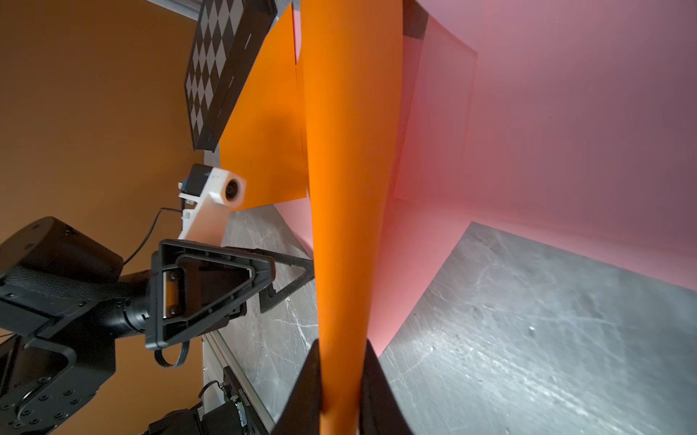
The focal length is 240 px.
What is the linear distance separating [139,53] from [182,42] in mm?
95

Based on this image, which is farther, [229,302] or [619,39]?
[229,302]

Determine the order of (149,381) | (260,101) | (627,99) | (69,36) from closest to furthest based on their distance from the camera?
(627,99)
(260,101)
(69,36)
(149,381)

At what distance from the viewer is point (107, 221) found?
1.734 ft

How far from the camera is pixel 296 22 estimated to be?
0.280 meters

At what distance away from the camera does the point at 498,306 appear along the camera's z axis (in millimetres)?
144

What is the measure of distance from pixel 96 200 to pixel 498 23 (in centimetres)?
71.5

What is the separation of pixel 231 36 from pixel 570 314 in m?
0.429

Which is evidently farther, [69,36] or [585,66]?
[69,36]

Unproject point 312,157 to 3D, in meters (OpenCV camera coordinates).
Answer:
(-0.008, -0.013, 0.064)

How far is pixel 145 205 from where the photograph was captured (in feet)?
1.866

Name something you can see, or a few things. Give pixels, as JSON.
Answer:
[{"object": "bright orange paper", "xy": [346, 187]}]

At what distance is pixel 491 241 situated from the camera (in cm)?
14.5

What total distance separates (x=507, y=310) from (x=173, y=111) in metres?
0.719

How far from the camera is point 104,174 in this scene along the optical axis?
51.7 cm

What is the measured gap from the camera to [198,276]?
0.180 m

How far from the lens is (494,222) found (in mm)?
143

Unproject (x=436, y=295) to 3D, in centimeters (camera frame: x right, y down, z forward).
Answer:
(6.7, 5.5, 17.1)
